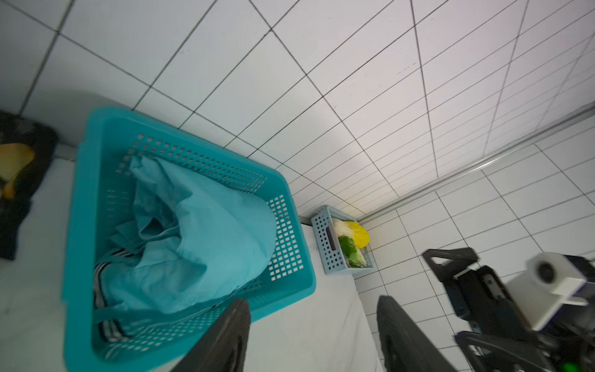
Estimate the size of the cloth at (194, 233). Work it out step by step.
Physical size: about 17.6 cm
Edges: (172, 313), (210, 179)
Apparent size = sqrt((210 - 172)^2 + (313 - 179)^2) = 139 px
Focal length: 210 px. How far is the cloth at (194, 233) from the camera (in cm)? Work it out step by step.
Distance = focal length * physical size / apparent size = 210 * 17.6 / 139 = 26.6 cm
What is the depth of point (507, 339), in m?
0.219
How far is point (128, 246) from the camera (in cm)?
27.3
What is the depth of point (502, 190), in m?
0.728
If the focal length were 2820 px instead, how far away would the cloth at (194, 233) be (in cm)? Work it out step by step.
Distance = focal length * physical size / apparent size = 2820 * 17.6 / 139 = 357.1 cm
